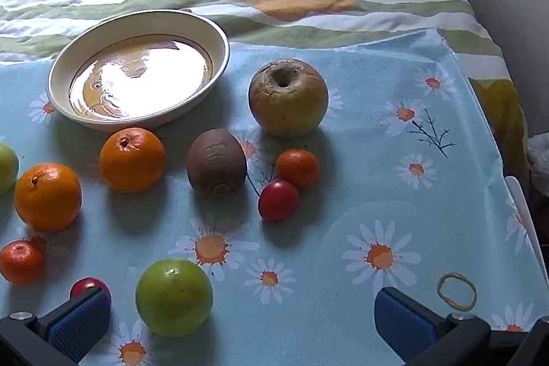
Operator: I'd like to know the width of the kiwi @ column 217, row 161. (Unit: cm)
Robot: The kiwi @ column 217, row 161: about 4.9 centimeters.
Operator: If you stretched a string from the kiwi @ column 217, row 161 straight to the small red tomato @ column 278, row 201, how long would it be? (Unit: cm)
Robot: I'd say 5.8 centimeters.
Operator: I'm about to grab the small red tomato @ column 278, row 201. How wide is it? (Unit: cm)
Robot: roughly 3.0 centimeters
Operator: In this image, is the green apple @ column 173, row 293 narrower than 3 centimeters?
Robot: No
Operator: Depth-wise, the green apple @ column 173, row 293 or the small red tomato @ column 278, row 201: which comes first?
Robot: It's the green apple.
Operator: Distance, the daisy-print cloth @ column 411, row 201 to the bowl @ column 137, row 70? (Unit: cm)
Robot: 31.9 centimeters
